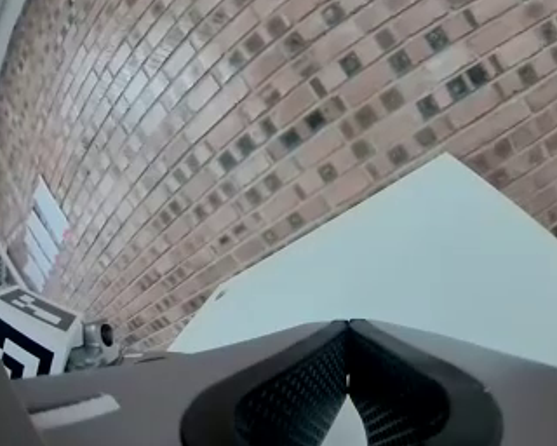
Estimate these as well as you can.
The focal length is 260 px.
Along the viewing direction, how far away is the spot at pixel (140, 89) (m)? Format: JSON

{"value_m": 0.721}

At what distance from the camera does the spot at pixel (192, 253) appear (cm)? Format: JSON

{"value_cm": 89.4}

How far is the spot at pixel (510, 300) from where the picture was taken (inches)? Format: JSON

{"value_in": 5.7}

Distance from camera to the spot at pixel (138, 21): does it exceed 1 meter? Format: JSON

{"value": false}

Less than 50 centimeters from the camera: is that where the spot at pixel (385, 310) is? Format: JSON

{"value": true}

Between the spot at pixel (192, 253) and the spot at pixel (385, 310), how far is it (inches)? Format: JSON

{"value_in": 29.6}

